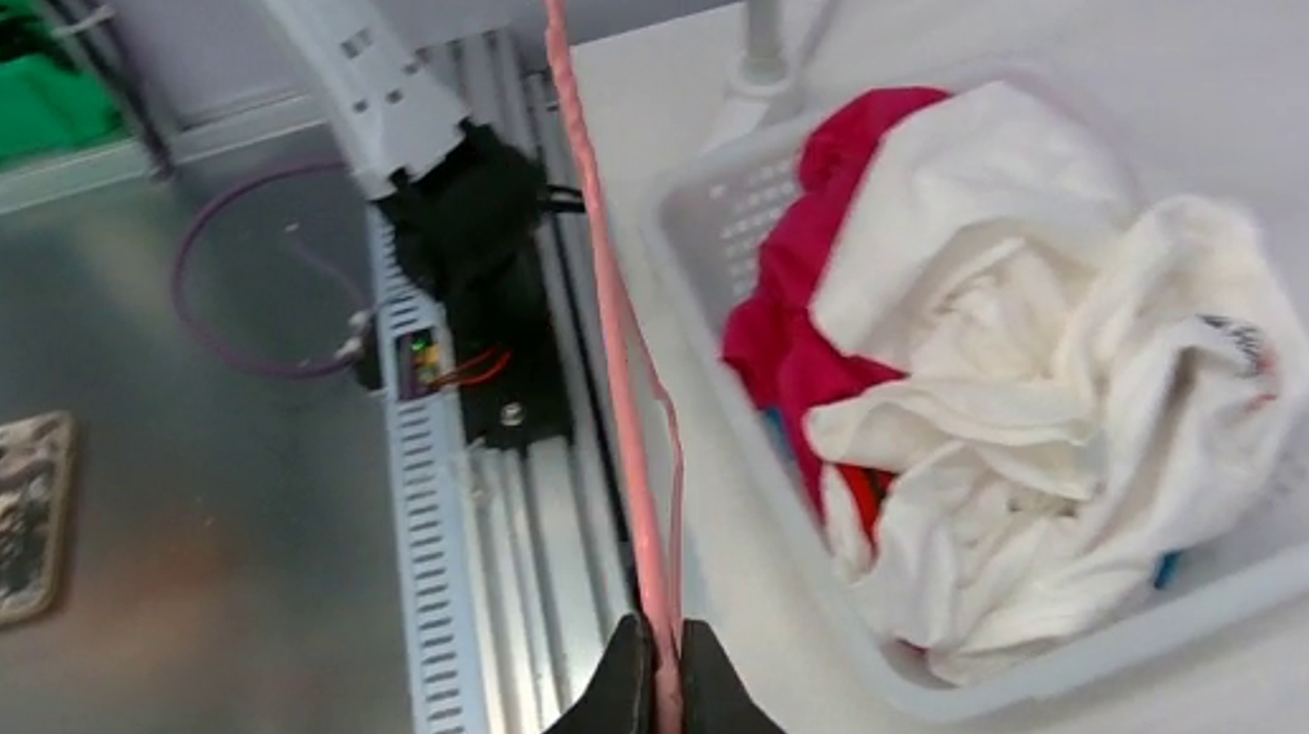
The phone, compared to the white cloth at (1110, 363), appears on the left side in the image.
Vertical direction in the photo, the phone to the white cloth at (1110, 363): up.
